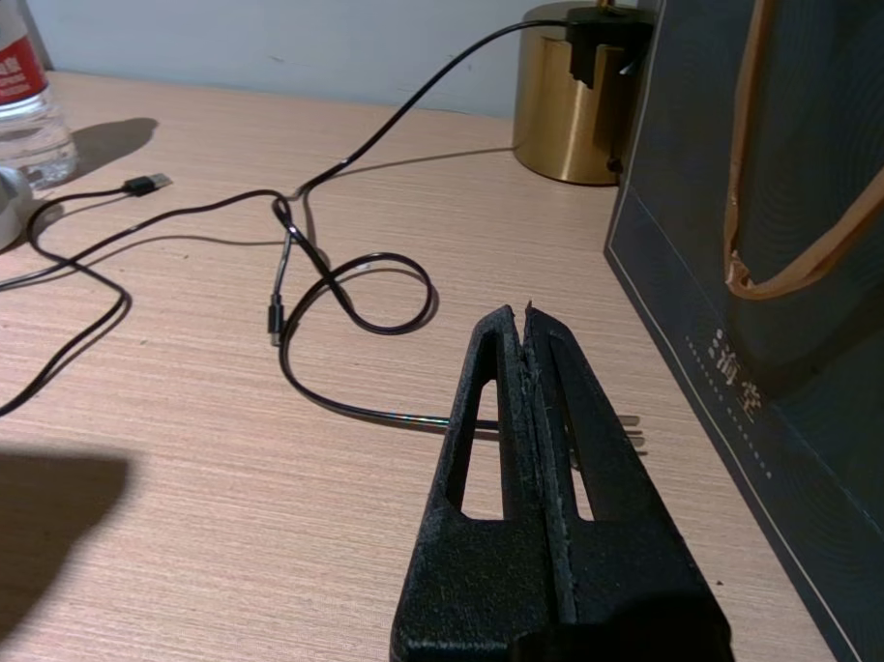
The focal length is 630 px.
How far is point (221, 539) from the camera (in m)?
0.256
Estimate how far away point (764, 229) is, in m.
0.243
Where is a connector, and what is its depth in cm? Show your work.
Location: (144, 185)
Opposite edges: (123, 190), (170, 180)
Span in pixels = √((170 − 123)² + (190 − 180)²) = 48 px
True span ≈ 3.3 cm
Depth = focal length × true span ÷ span in pixels = 630 × 3.3 ÷ 48 = 43.3 cm
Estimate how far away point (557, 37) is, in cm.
44.2
